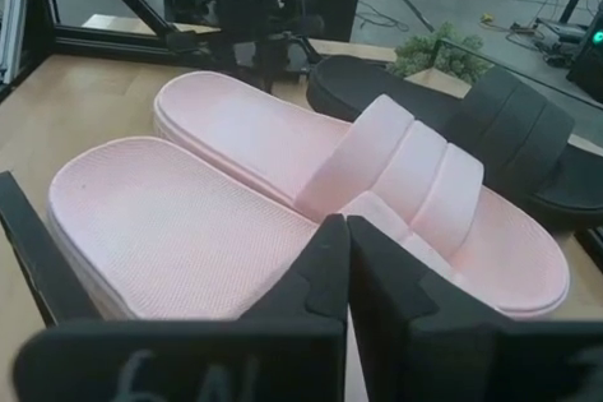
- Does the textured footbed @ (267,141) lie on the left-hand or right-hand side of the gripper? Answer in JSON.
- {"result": "left"}
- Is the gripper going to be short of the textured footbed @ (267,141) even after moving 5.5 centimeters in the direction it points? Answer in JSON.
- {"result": true}
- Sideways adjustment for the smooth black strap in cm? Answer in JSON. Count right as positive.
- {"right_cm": 11.5}
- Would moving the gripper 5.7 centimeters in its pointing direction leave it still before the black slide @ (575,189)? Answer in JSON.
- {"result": true}
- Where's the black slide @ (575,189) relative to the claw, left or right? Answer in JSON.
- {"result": "right"}
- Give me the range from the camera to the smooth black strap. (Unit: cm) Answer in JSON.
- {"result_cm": 25.9}
